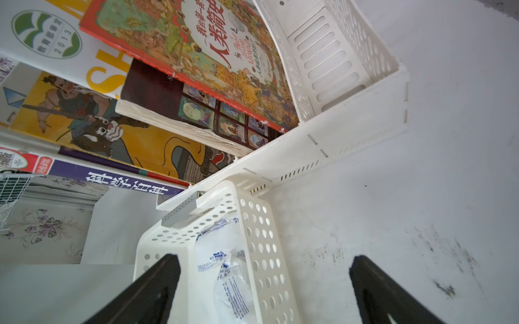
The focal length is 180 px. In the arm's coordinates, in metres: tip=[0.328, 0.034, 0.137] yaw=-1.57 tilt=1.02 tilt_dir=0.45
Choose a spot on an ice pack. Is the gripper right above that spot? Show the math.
Ice pack: at (224, 269)
Spot straight below the gripper: (333, 255)
Offset right in the picture ≈ -0.122 m
Offset up in the picture ≈ -0.017 m
Picture right, in the arm's axes = (cos(yaw), sin(yaw)) = (cos(-1.57), sin(-1.57)) = (0.001, -1.000)
Picture up, in the arm's axes = (-sin(yaw), cos(yaw)) = (1.000, 0.001)
Move = offset right × picture right + offset up × picture up = -0.122 × (0.001, -1.000) + (-0.017) × (1.000, 0.001) = (-0.017, 0.122) m
Target = tip + move = (0.328, 0.034) + (-0.017, 0.122) = (0.311, 0.156) m
Length of the move = √((-0.017)² + 0.122²) = 0.123 m
Lined up (within 0.02 m)? 0.123 ≥ 0.02, so no
